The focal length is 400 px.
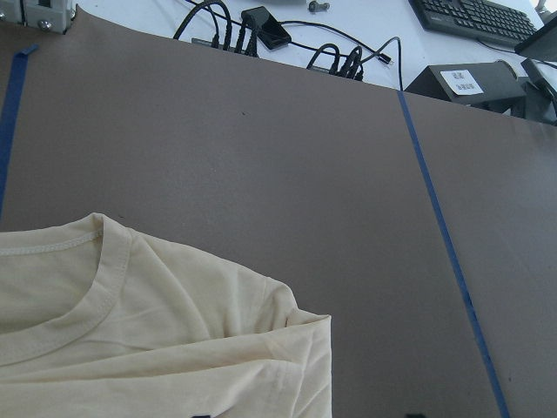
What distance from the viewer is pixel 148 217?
0.304 metres

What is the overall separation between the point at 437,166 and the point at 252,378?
1.100 ft

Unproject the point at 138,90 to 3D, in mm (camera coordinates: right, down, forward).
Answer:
(-122, -105, 352)

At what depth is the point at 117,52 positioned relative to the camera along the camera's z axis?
0.361 m

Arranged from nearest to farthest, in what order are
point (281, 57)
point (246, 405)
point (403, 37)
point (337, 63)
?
point (246, 405), point (337, 63), point (281, 57), point (403, 37)

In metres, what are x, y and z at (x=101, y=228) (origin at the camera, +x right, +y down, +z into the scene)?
(-0.124, 0.012, 0.284)

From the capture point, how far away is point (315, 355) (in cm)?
28.9

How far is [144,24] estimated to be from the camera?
529 mm

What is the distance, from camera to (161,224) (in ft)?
1.005

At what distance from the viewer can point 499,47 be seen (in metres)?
0.950

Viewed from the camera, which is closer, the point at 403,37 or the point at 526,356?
the point at 526,356

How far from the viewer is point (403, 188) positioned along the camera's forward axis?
1.427 feet

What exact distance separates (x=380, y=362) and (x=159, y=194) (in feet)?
0.729

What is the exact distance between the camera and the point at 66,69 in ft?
1.088

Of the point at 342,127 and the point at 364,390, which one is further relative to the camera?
the point at 342,127

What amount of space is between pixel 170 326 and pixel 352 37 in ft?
2.043

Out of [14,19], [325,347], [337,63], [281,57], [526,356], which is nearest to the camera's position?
[325,347]

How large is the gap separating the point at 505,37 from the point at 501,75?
28.5 cm

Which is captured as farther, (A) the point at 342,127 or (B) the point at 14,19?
(A) the point at 342,127

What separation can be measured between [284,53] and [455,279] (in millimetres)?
408

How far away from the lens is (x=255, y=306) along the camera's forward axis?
0.298m

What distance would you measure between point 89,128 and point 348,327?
0.856 ft

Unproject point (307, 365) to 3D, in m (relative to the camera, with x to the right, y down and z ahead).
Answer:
(0.020, 0.107, 0.283)
